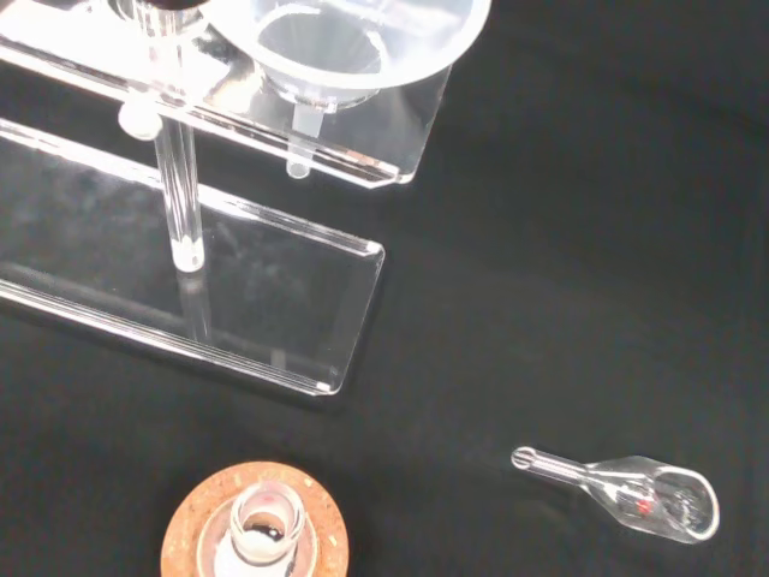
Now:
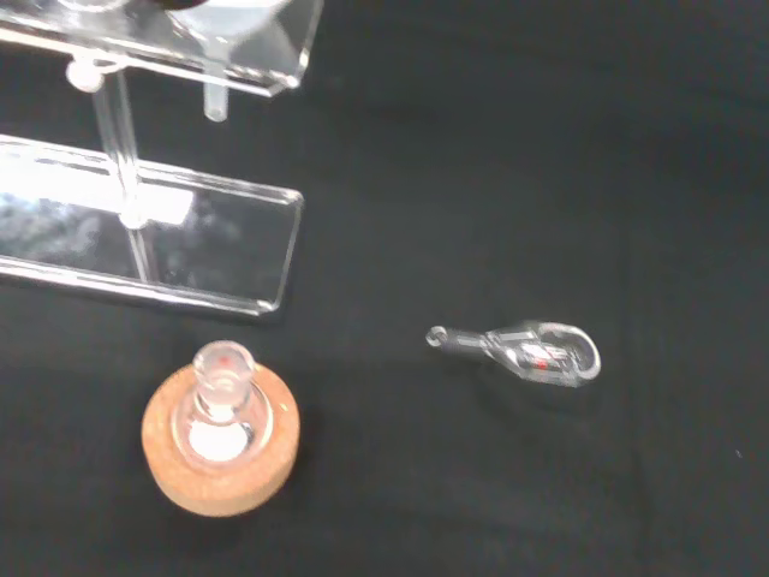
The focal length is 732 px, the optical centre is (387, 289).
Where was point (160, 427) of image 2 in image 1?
[183, 547]
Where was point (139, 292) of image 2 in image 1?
[184, 351]
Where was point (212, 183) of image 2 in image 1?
[281, 221]
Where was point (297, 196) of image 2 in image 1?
[379, 250]
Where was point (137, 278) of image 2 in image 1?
[186, 337]
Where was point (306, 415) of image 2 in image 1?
[357, 536]
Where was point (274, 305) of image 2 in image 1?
[335, 389]
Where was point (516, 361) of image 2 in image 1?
[616, 502]
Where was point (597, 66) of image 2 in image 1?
[750, 121]
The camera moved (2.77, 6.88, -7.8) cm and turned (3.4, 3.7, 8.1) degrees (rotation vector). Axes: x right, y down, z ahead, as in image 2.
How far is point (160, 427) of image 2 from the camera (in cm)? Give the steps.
Same point in image 1: (183, 547)
Lens distortion: small
With the camera's turn undone = (183, 547) rotated by (-3.4, -3.7, -8.1) degrees = (169, 633)
Disparity in y = 633 - 427 = 206 px
Pixels from centre = 633 - 289 = 344 px
Depth = (focal length * move down - pixels from centre * move ahead) / disparity = (732 * 6.88 - 344 * (-7.8)) / 206 = (5036.16 - (-2683.2)) / 206 = 7719.36 / 206 = 37.5 cm
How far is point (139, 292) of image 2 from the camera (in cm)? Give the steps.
Same point in image 1: (184, 351)
Lens distortion: small
With the camera's turn undone = (184, 351) rotated by (-3.4, -3.7, -8.1) degrees = (145, 429)
Disparity in y = 429 - 292 = 137 px
Pixels from centre = 429 - 289 = 140 px
Depth = (focal length * move down - pixels from centre * move ahead) / disparity = (732 * 6.88 - 140 * (-7.8)) / 137 = (5036.16 - (-1092)) / 137 = 6128.16 / 137 = 44.7 cm
